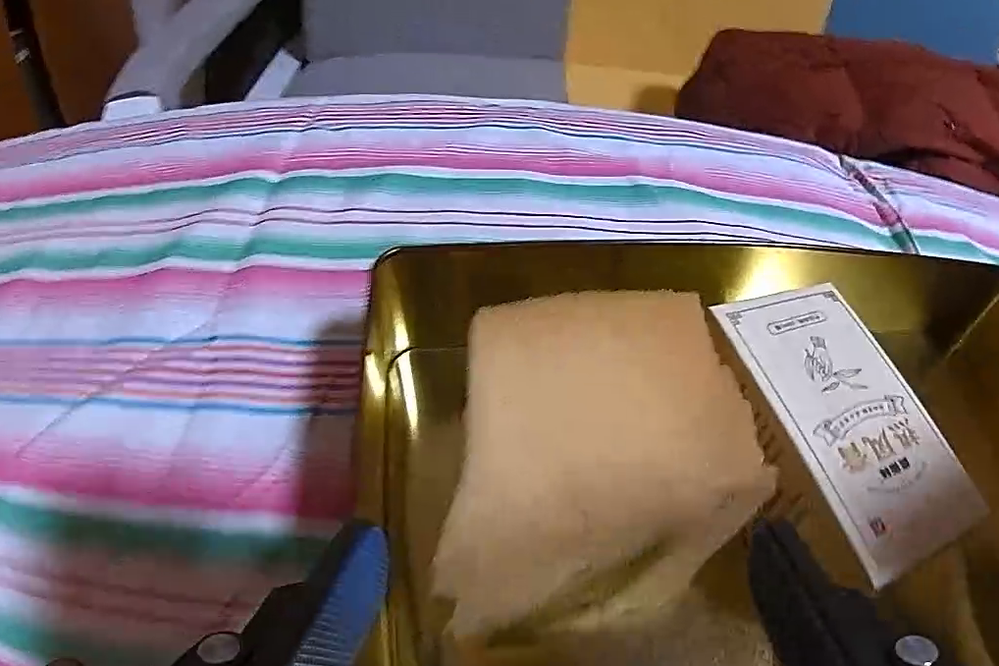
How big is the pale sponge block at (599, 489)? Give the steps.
Real size ≈ 9.7 cm
Edges: (582, 291), (612, 626)
Size in the image = √((612 − 582)² + (626 − 291)²) = 336 px
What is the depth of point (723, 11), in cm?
72.3
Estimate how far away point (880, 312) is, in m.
0.238
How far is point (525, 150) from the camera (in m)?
0.301
